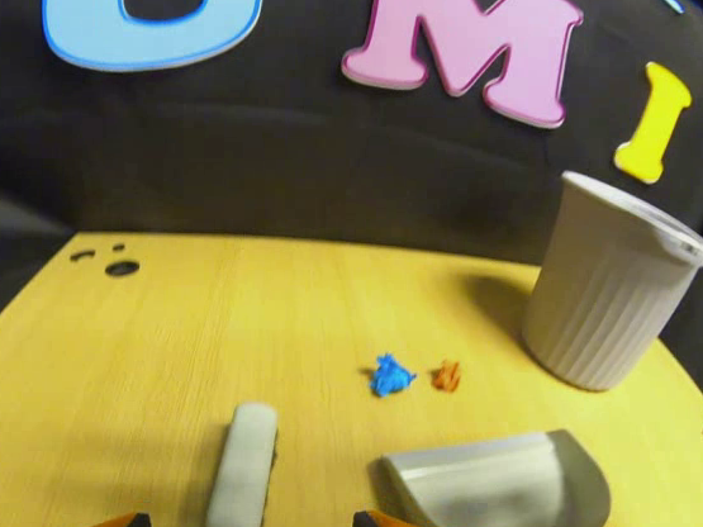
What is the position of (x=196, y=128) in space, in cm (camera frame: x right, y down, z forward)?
(-20.6, -23.2, 53.2)

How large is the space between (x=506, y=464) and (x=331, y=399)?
0.606ft

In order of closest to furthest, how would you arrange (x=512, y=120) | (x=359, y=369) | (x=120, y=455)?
(x=120, y=455) → (x=359, y=369) → (x=512, y=120)

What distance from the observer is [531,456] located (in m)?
0.322

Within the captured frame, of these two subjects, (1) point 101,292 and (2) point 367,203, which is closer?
(1) point 101,292

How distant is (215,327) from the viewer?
1.429 ft

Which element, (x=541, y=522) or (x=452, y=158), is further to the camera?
(x=452, y=158)

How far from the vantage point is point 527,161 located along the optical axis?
2.074ft

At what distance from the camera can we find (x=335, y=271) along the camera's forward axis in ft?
2.008

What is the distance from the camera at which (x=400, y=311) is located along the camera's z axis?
536 mm

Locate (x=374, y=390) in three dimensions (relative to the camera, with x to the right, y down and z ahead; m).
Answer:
(0.027, 0.142, 0.389)

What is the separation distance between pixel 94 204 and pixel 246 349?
0.415 m

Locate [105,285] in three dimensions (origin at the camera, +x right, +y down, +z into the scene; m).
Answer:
(-0.329, 0.024, 0.476)

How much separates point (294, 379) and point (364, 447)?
0.352 feet

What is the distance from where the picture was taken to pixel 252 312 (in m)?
0.477

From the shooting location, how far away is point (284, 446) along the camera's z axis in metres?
0.302

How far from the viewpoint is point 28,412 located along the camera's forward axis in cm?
25.6

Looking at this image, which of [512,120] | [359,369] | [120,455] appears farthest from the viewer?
[512,120]

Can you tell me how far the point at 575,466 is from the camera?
30.5 centimetres

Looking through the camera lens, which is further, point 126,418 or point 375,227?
point 375,227

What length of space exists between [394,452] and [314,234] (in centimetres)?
44.3

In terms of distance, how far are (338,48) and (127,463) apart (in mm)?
599

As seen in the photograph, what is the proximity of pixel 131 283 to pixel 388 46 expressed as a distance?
0.525m
